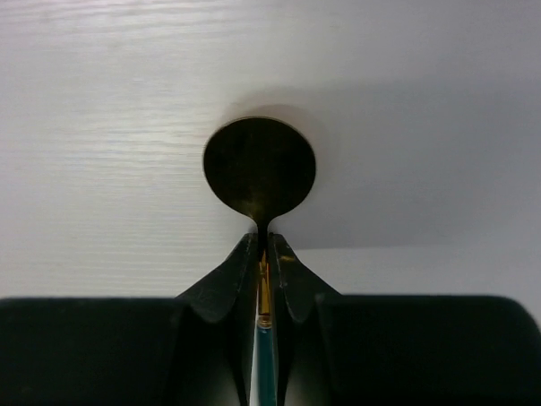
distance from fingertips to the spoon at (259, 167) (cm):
3.8
